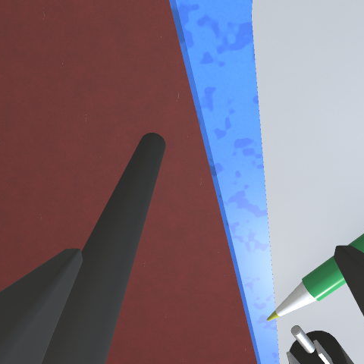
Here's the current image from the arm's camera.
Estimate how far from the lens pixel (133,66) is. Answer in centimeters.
98 centimeters

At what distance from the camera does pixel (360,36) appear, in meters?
0.09 meters

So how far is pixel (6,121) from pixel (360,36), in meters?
1.19 meters

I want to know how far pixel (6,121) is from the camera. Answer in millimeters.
1080 millimeters

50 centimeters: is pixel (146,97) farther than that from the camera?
Yes

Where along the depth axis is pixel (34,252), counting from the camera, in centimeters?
132 centimeters

